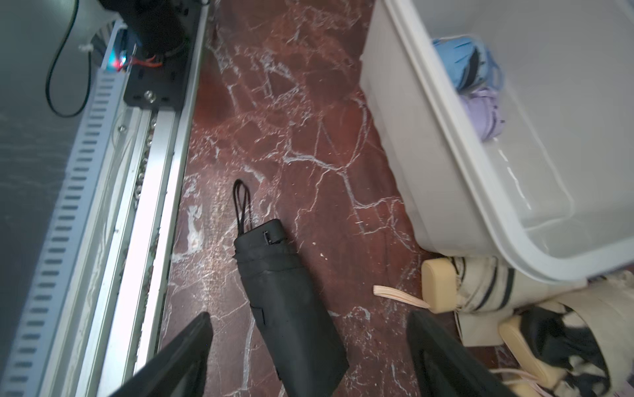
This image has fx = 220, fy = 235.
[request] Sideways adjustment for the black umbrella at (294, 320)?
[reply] left by 17mm
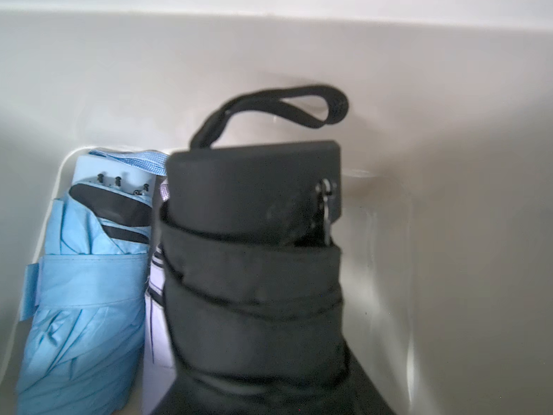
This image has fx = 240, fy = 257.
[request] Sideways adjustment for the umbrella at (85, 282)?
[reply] left by 118mm
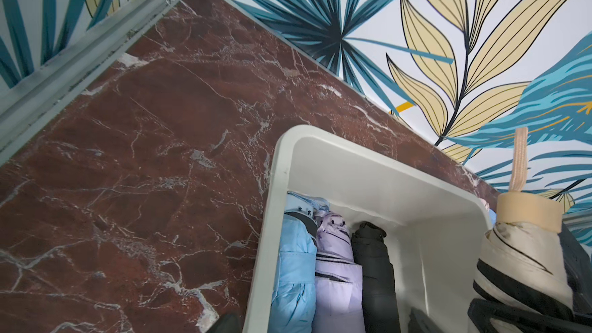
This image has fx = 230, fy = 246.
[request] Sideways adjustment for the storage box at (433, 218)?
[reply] right by 170mm
